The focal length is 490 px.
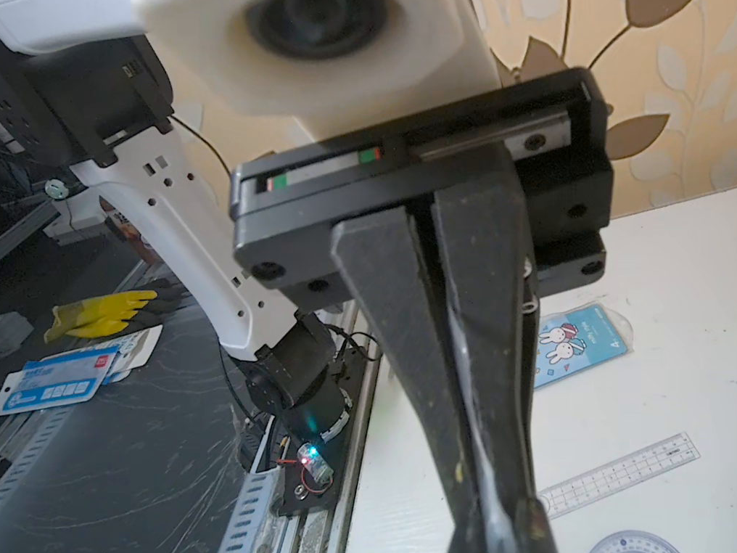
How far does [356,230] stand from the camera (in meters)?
0.126

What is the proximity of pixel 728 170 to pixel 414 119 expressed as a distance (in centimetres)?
75.6

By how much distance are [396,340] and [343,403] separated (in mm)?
485

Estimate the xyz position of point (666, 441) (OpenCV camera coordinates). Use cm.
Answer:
(27.1, 14.2, 39.8)

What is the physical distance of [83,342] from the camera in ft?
3.307

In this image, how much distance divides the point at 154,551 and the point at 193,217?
344 millimetres

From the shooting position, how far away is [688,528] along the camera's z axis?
0.341 m

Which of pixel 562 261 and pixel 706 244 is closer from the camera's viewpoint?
pixel 562 261

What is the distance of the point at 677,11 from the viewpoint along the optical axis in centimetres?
54.6

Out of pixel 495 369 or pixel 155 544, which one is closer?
pixel 495 369

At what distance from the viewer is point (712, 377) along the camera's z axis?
1.369 feet

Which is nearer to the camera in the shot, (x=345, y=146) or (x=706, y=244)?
(x=345, y=146)

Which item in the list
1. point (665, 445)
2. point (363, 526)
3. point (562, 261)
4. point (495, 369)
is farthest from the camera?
point (363, 526)

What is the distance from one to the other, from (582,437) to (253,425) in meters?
0.377

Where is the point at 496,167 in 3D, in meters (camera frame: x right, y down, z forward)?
(0.033, -0.026, 0.121)

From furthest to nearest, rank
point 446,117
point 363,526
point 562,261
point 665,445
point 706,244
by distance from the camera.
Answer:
point 706,244 > point 363,526 > point 665,445 > point 562,261 > point 446,117

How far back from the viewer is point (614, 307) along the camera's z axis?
1.765 ft

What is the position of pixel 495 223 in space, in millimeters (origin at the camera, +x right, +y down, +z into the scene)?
(32, -12, 116)

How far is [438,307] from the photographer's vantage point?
11.9 cm

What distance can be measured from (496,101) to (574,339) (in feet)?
1.501

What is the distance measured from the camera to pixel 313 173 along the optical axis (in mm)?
139

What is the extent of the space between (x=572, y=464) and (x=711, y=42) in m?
0.545

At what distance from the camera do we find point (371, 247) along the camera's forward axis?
0.124 metres
